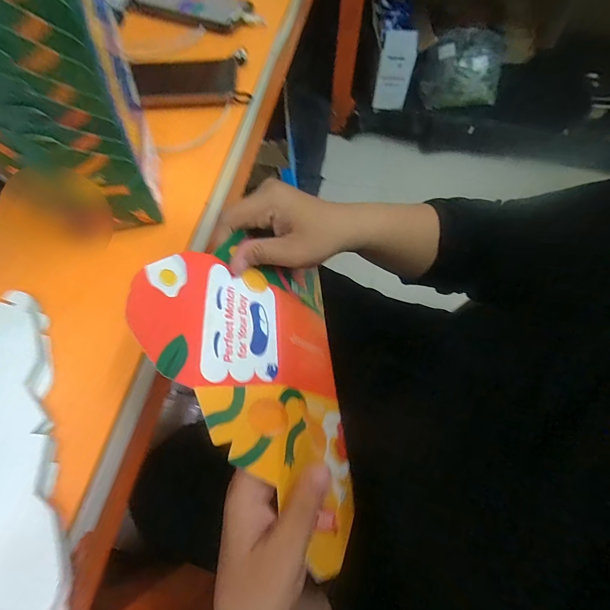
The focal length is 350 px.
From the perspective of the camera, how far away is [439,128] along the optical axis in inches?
56.75

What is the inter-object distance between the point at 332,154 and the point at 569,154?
38.01 inches

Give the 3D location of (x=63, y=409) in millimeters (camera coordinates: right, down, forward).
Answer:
(-192, 83, 277)

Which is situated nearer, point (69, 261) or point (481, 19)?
point (69, 261)

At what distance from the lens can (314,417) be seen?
0.273m

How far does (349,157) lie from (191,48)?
48.07 inches

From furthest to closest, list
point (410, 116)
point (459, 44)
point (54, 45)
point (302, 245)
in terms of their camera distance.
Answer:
point (410, 116), point (459, 44), point (302, 245), point (54, 45)

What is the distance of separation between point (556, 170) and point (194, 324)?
1803 mm

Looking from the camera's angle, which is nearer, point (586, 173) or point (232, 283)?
point (232, 283)

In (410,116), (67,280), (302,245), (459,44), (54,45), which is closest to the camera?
(54,45)

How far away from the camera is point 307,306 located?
1.094 ft

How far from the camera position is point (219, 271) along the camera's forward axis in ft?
0.870

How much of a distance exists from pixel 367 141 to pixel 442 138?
316 mm

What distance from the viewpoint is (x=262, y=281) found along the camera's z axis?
28.9cm

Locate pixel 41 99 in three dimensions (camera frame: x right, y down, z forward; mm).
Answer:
(-159, -124, 210)

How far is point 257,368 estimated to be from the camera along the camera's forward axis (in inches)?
9.87

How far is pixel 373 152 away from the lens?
1587 mm

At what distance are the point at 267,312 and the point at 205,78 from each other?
39.0 cm

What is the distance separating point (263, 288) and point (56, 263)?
197 millimetres

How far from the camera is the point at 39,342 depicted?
0.286 m

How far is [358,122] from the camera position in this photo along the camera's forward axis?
1.535 m

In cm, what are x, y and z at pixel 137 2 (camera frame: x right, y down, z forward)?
(-24.7, -44.5, 51.2)

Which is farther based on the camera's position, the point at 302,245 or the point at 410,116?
the point at 410,116
